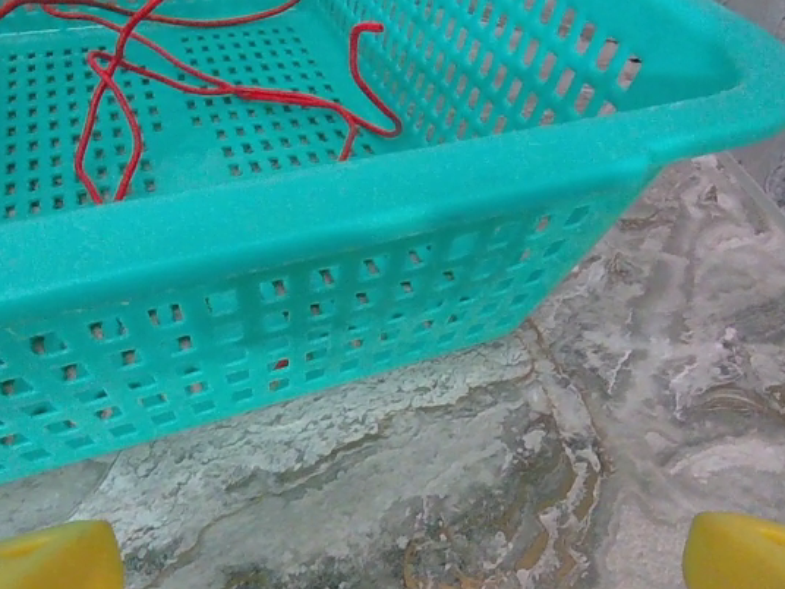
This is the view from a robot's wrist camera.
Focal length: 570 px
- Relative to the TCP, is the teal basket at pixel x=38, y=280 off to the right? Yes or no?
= No.
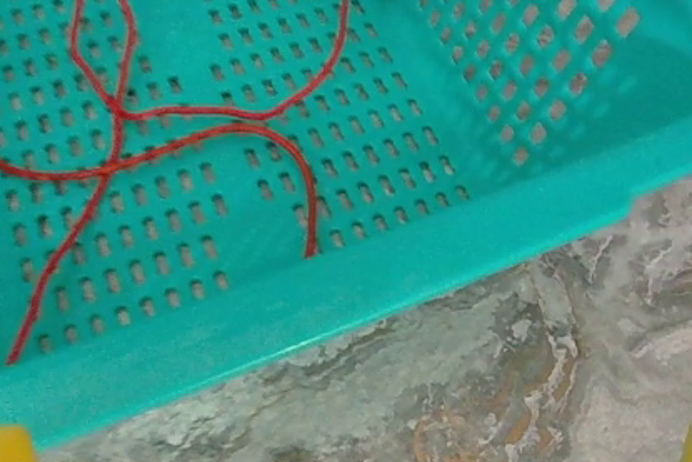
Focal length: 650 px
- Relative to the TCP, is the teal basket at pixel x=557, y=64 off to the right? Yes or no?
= Yes.
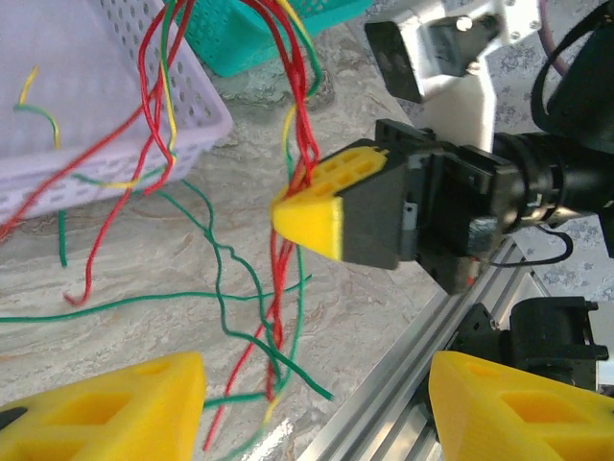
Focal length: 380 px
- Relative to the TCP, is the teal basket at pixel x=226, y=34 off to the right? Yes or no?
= No.
